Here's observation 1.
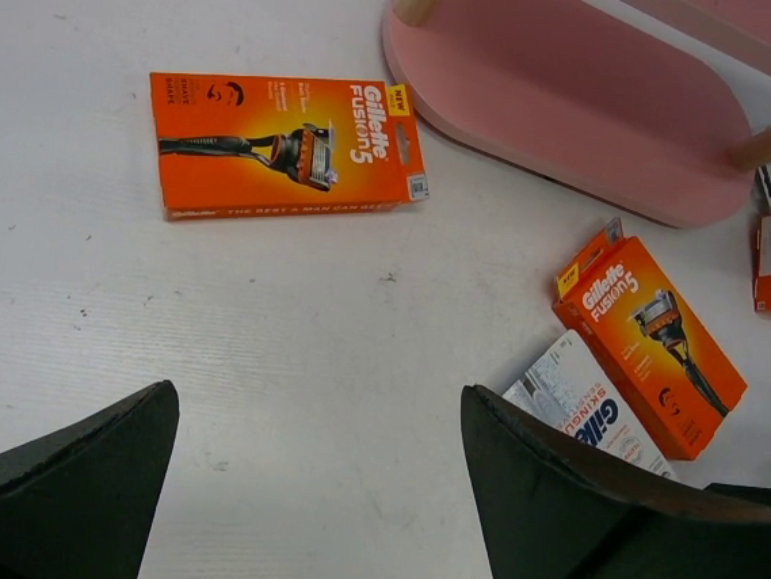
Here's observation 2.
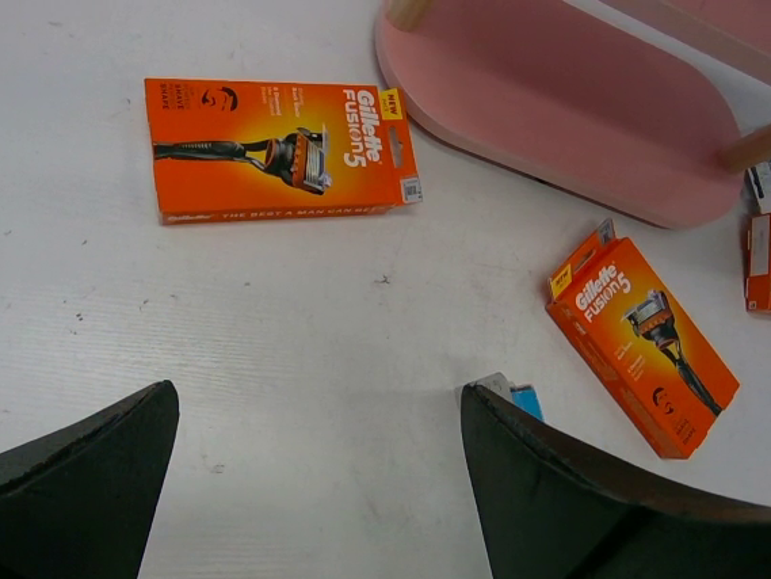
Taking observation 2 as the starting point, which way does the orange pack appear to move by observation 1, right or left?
left
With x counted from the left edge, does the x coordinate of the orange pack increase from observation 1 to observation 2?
yes
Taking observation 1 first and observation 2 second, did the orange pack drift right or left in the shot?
right
